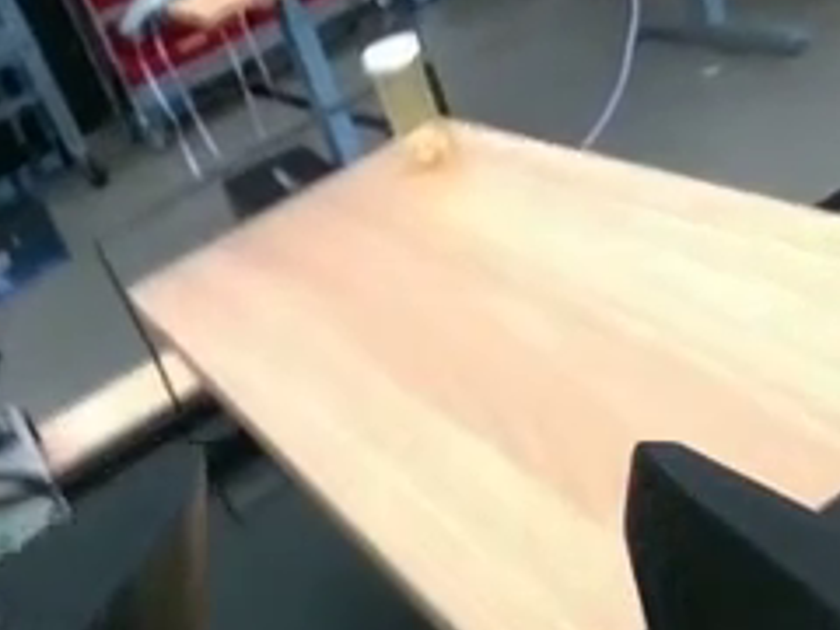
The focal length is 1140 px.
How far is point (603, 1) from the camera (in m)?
3.973
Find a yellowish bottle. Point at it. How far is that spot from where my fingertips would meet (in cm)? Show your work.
Where the fingertips would meet: pixel (416, 487), depth ~ 10.9 cm
Yellowish bottle: pixel (397, 75), depth ~ 55.5 cm
Forward = object depth - fingertip depth = 55.5 - 10.9 = 44.6 cm
Right of the fingertips ~ 3.4 cm
Down from the fingertips ~ -12.5 cm
Distance = sqrt(forward**2 + right**2 + down**2) = sqrt(44.6**2 + 3.4**2 + (-12.5)**2) = 46.4 cm
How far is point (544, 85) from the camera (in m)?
3.466
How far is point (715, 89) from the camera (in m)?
3.030
